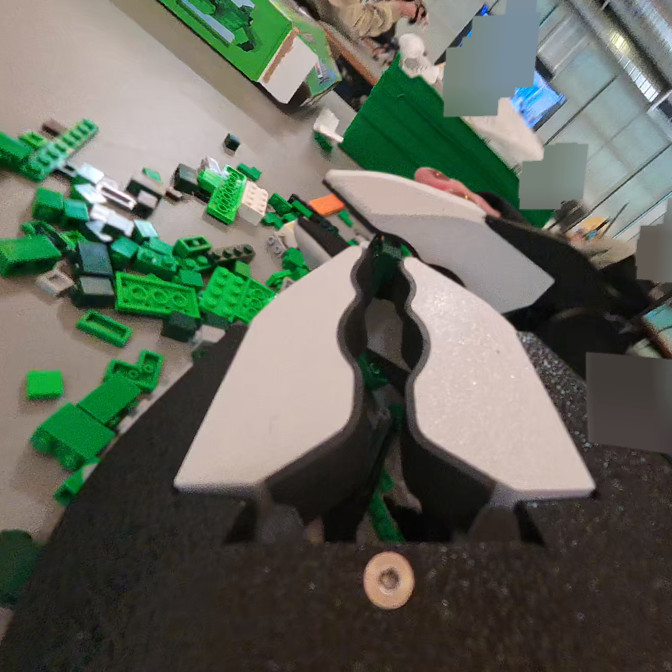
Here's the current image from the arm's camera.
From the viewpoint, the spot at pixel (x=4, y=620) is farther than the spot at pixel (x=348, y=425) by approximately 3.2 cm.
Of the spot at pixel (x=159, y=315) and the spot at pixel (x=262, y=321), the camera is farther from the spot at pixel (x=159, y=315).
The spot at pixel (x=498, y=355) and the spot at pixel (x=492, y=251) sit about 7.0 cm from each other.
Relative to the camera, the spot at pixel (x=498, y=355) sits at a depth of 8.6 cm.
